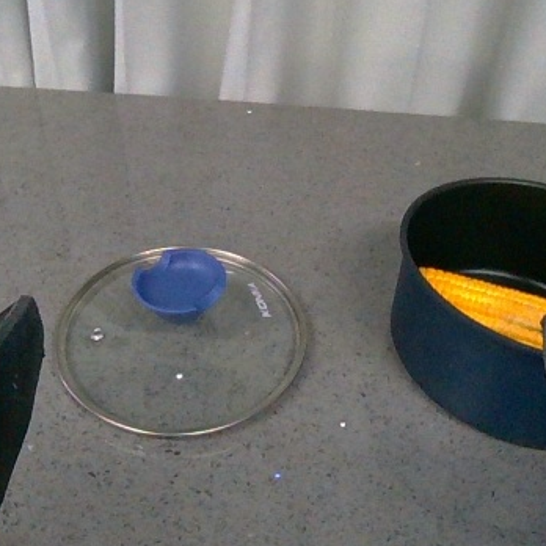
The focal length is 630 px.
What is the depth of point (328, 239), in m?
0.522
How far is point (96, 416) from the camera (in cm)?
36.8
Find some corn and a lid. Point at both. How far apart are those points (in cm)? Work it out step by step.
Corn: at (510, 311), depth: about 39.6 cm
Lid: at (179, 342), depth: about 42.0 cm
Offset across the image: about 21.4 cm
Depth offset = 42.0 - 39.6 = 2.4 cm
Total distance = sqrt(offset across the image^2 + depth offset^2) = sqrt(21.4^2 + 2.4^2) = 21.5 cm
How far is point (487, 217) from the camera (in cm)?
45.5
